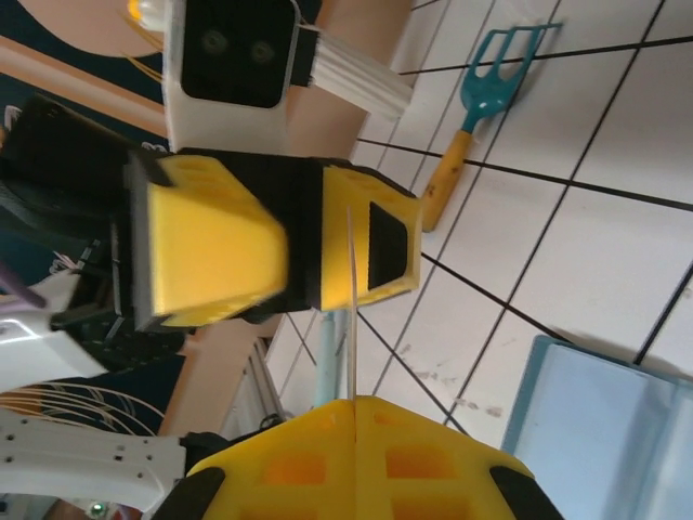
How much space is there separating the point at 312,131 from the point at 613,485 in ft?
1.989

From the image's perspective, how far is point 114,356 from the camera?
268 mm

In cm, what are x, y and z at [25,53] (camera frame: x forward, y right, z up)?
(55.1, -41.7, 27.4)

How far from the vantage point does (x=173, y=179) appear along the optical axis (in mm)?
115

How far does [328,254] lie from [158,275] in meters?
0.071

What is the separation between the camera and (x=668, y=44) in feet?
0.891

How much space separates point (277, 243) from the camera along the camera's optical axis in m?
0.105

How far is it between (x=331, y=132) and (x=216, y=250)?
63.0 cm

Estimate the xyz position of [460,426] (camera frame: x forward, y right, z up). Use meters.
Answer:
(0.329, 0.089, -0.125)

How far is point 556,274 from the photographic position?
0.295m

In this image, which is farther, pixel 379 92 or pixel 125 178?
pixel 379 92

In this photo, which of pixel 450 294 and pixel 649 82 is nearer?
pixel 649 82

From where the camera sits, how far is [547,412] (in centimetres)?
25.9

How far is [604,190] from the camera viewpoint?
281 mm

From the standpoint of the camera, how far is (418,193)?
472 millimetres

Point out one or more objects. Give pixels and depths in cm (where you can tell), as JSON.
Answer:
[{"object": "card", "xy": [352, 336]}, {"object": "teal hand fork", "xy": [487, 98], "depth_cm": 38.0}]

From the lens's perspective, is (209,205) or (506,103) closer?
(209,205)

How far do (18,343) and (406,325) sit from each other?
0.308 meters
